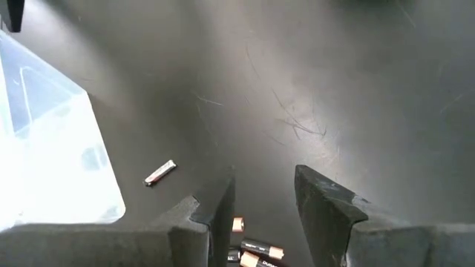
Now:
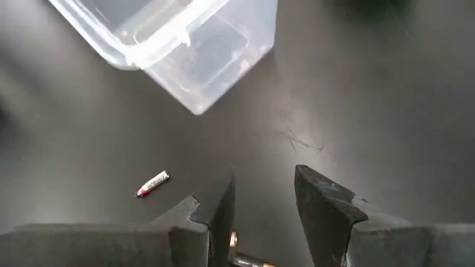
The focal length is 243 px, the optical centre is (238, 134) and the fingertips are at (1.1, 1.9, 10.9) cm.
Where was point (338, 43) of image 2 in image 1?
[339, 30]
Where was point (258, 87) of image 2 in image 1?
[259, 75]
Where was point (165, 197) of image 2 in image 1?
[173, 185]
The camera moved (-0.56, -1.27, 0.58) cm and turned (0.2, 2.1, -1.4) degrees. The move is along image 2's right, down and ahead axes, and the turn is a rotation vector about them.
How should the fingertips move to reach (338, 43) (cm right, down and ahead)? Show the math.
In image 1: (339, 30)
Lens distortion: small
Without the rotation = (339, 30) rotated by (-0.2, -2.1, 1.4) degrees = (331, 35)
Parallax in y = 35 - 43 = -8 px, too small to triangulate
Depth ≈ 30.6 cm
Right of the camera ≈ 12.8 cm
Down from the camera ≈ -11.6 cm
From the fingertips = (right, down, depth) - fingertips = (12.8, -11.6, 30.6) - (1.1, 1.9, 10.9) = (11.7, -13.5, 19.7) cm
Between the fingers? no
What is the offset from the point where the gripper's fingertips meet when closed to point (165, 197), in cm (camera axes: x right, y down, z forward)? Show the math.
In image 1: (173, 185)
Lens distortion: small, but the shift is too small to rely on once the turn is undone
Depth ≈ 28.0 cm
Right of the camera = (x - centre x) · depth / focal length = (165 - 238) · 28.0 / 243 = -8.4 cm
Down from the camera = (y - centre y) · depth / focal length = (197 - 134) · 28.0 / 243 = 7.3 cm
From the fingertips = (right, down, depth) - fingertips = (-8.4, 7.3, 28.0) - (1.1, 1.9, 10.9) = (-9.5, 5.4, 17.1) cm
Between the fingers? no
